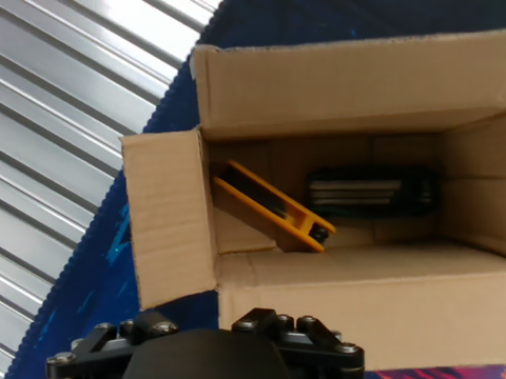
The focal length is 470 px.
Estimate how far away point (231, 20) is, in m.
0.447
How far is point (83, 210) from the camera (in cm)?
45.3
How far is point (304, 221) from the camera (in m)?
0.419
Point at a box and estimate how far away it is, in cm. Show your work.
Pixel: (421, 283)
Endpoints: (330, 43), (343, 333)
Span in the image = √((343 - 330)² + (333 - 43)²) = 290 px
Real span ≈ 17.0 cm
Depth = focal length · real span / span in the image = 470 · 17.0 / 290 = 27.6 cm
